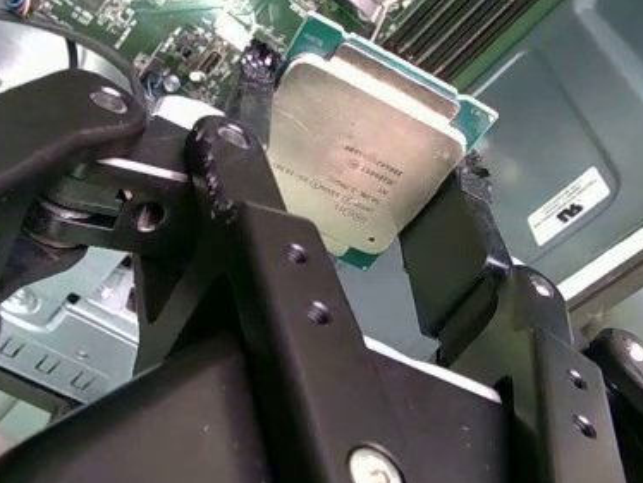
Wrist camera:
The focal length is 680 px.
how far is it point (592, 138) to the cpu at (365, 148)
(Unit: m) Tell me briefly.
Best guess: 0.133 metres.

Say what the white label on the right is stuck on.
A grey metal panel

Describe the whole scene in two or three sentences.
A black robotic gripper holds a computer processor with a silver metal top and green edges between its fingers. Behind it is the inside of a computer or server, with a green circuit board at the top and grey metal panels around it. A white label is stuck to the metal panel on the right.

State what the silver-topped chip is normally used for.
It is normally used to carry out a computer's instructions and calculations.

